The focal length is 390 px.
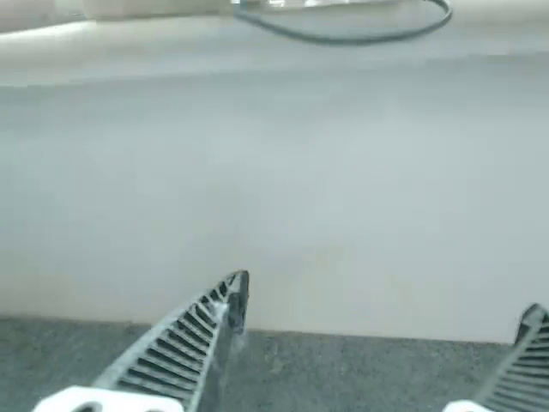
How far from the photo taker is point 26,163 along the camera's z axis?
1.016 feet

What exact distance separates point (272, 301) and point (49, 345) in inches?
8.96

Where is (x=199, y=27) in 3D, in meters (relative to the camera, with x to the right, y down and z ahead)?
(-0.042, -0.089, 0.193)

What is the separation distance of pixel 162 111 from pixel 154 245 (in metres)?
0.125

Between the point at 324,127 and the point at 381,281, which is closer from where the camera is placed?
the point at 324,127

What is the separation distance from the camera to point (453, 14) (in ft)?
0.578

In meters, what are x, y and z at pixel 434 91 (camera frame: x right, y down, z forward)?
(0.087, -0.067, 0.225)

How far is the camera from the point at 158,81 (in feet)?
0.824

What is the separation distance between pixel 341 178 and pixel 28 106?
0.756ft

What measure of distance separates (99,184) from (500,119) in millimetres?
287

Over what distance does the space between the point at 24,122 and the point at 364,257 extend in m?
0.275

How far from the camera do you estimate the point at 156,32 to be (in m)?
0.202

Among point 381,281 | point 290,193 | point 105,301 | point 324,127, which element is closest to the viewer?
point 324,127

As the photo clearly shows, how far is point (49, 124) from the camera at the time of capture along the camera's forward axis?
285 millimetres

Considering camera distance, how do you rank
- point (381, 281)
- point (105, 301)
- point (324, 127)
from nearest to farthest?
point (324, 127), point (381, 281), point (105, 301)

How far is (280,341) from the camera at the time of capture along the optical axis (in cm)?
35.4

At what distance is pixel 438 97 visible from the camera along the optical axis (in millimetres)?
226

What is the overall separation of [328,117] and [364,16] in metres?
0.082

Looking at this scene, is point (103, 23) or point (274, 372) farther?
point (274, 372)

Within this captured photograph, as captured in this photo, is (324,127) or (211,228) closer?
(324,127)

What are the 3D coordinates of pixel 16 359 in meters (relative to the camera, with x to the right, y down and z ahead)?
(-0.257, 0.147, 0.370)

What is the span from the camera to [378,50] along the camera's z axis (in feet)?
0.590

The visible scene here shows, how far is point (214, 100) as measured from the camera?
25.3 cm
